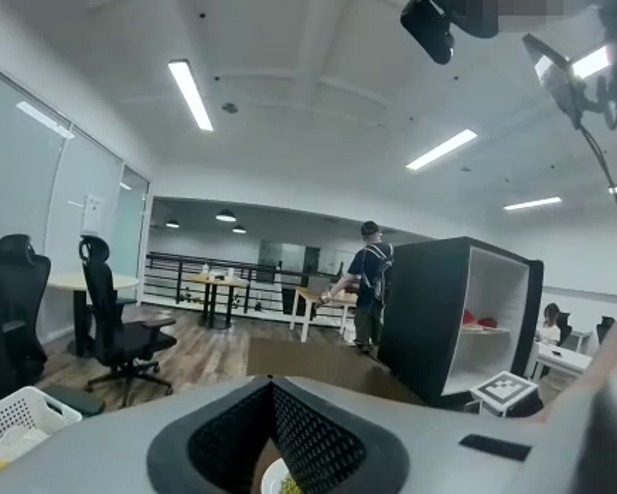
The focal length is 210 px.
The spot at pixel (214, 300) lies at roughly 288 centimeters from the camera.
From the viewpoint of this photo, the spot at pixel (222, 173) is 364 centimeters away.
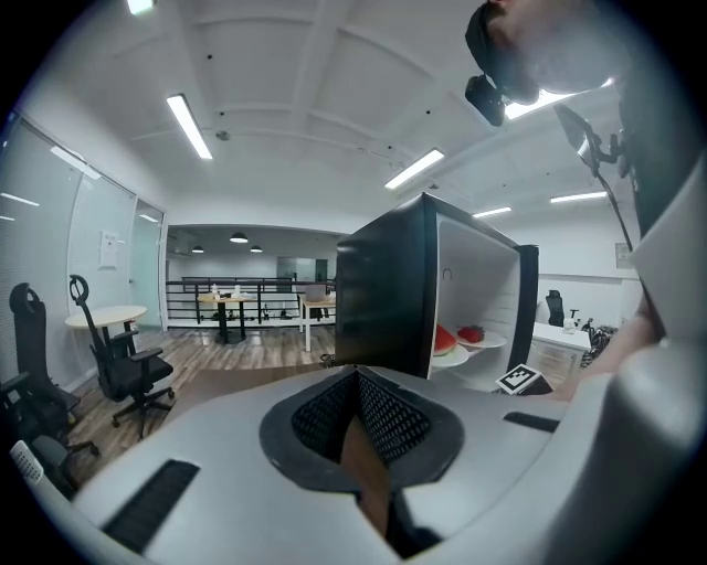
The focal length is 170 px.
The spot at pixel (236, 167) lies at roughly 252 centimeters from the camera.
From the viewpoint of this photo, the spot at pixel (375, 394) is 8 centimeters away.
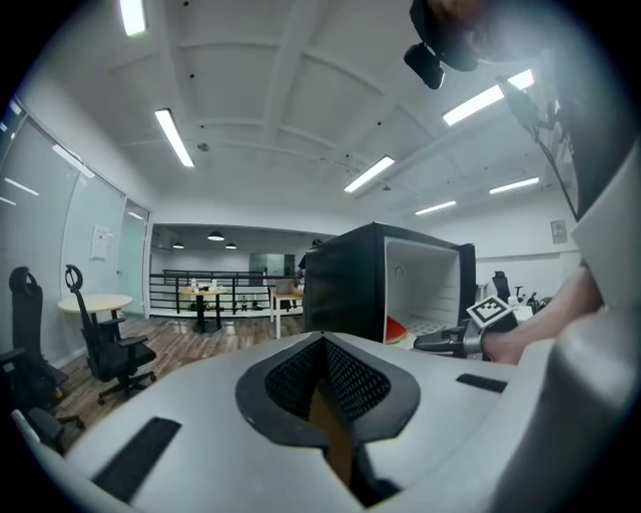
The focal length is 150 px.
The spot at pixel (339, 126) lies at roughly 227 centimeters from the camera.
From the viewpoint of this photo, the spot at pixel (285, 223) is 357 centimeters away.
